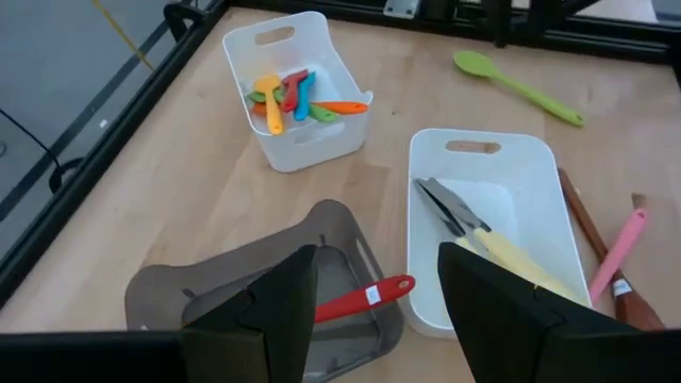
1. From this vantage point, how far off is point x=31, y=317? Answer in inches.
It's roughly 13.5in from the lens.
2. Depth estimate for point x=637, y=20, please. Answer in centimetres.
Maybe 53.9cm.
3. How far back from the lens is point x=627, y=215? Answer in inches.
Its depth is about 15.2in.
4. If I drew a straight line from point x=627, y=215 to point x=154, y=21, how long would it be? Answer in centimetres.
~253.7cm
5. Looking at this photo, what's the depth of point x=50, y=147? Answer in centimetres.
It's 160.6cm away.
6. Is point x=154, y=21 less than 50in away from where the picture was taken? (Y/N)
N
